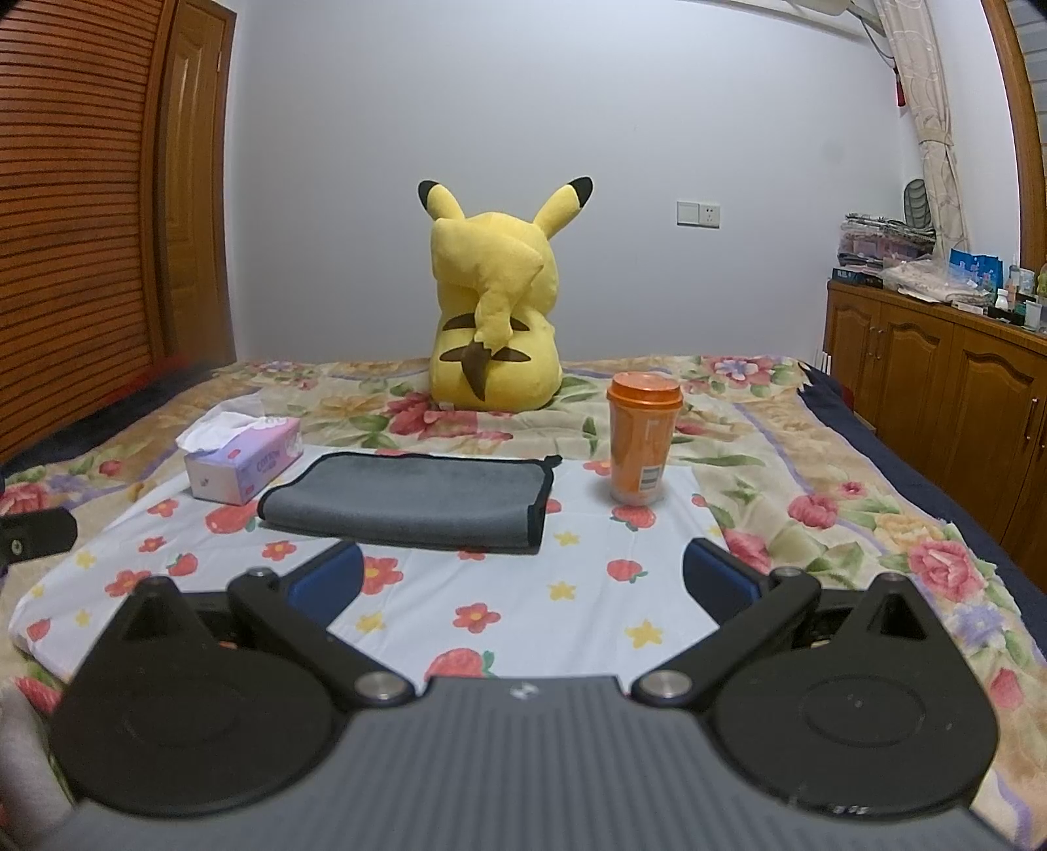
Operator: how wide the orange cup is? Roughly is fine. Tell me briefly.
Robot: 0.06 m, roughly.
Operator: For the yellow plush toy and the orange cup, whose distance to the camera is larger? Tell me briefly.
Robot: The yellow plush toy lies farther out.
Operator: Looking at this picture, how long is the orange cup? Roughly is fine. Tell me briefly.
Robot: That's around 0.14 m.
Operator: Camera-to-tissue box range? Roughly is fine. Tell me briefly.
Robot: Somewhere near 0.48 m.
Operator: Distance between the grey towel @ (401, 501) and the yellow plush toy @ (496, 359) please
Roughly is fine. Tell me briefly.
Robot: Straight line: 0.37 m.
